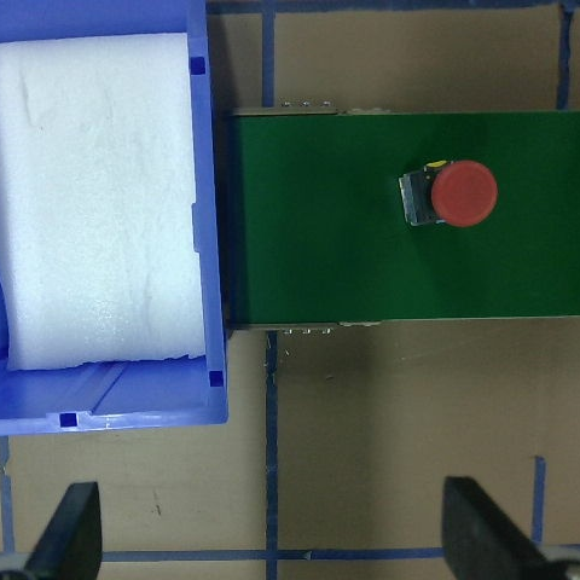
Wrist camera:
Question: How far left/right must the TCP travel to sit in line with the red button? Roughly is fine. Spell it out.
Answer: Right by one hundred thirty millimetres

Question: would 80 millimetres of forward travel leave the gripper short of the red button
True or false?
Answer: True

